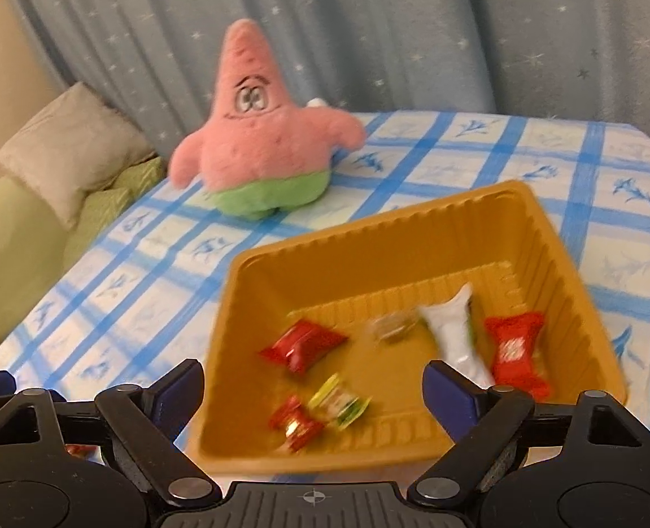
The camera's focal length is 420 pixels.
How much is the distance from the surface at 127,189 to the surface at 50,104? Tell me briefly.
Roughly 56.8 cm in a straight line.
Tell which is farther away: the surface at 303,200 or the surface at 127,189. Tell me briefly.
That would be the surface at 127,189.
Can you tell me which is farther away, the surface at 50,104 or the surface at 369,49? Tell me briefly.
Probably the surface at 50,104.
What's the depth to the surface at 31,155? Tell me briefly.
I'd say 111.0 cm.
closest to cam between the surface at 535,347 and the surface at 130,445? Tell me briefly.
I'd say the surface at 130,445.
Checking: how far is the surface at 31,155 from the surface at 130,445? Tell me briefly.
Roughly 144.8 cm in a straight line.
Distance from the surface at 369,49 to the surface at 303,200? Tell me briefly.
roughly 41.6 cm
